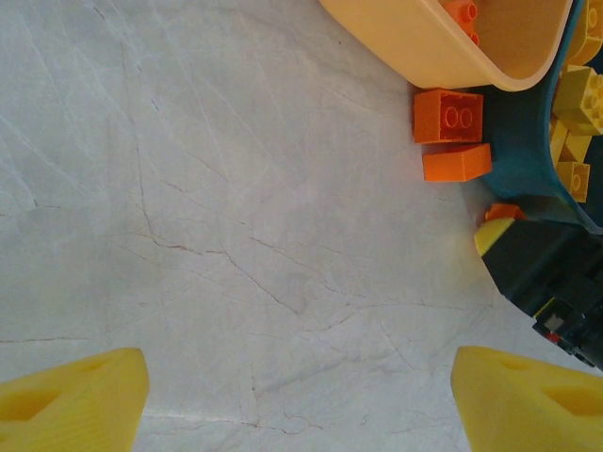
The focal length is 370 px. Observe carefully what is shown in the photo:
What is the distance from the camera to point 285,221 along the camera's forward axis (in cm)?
20.4

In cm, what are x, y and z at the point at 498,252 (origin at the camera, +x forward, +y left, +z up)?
(25.3, -13.9, -1.8)

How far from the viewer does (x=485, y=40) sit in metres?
0.246

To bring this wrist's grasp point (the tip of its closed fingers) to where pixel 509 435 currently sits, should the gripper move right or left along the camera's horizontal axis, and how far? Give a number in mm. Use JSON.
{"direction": "right", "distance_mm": 40}

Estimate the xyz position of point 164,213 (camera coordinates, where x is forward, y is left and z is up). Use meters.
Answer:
(0.169, 0.060, 0.006)

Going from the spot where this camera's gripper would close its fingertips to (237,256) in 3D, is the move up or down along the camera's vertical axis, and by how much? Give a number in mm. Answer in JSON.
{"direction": "up", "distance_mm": 20}

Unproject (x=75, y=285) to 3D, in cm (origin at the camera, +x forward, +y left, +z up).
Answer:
(15.3, 9.2, -2.4)

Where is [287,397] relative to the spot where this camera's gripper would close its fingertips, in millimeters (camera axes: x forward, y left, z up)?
(126, 6, -66)

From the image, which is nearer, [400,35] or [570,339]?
[400,35]

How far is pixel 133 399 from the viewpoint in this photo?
0.086 meters

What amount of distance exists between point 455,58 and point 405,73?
0.146 feet

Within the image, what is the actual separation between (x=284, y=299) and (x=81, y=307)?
0.330ft

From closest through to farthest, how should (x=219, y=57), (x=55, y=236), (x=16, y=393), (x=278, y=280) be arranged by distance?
(x=16, y=393) → (x=55, y=236) → (x=219, y=57) → (x=278, y=280)

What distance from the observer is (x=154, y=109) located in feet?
0.532

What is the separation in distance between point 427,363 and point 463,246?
9.8cm

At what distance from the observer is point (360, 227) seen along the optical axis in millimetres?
235

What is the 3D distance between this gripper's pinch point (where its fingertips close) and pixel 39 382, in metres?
0.055

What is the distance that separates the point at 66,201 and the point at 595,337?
285 mm

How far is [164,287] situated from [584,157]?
36.3 centimetres

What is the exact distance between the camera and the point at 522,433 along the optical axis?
66 millimetres

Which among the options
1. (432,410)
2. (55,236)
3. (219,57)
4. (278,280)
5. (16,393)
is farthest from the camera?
(432,410)

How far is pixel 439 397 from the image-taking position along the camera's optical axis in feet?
0.995

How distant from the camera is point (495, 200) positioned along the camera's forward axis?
31.4cm

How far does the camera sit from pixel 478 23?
0.256 m

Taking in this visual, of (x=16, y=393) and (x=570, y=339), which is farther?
(x=570, y=339)

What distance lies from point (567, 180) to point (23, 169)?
13.76 inches

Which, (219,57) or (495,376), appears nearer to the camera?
(495,376)
